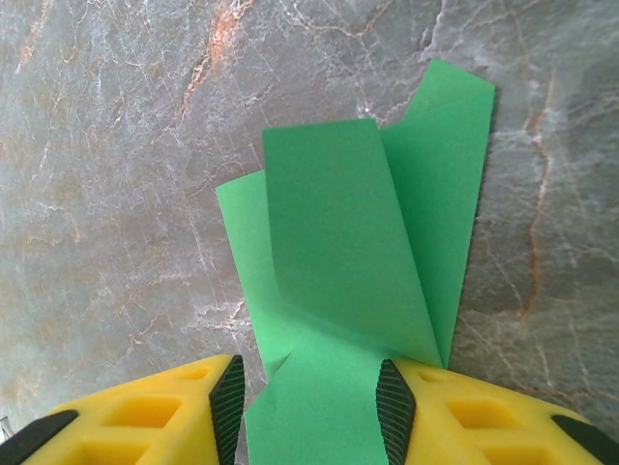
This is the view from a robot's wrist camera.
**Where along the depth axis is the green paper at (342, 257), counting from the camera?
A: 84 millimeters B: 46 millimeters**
A

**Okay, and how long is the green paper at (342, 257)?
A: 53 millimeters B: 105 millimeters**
A

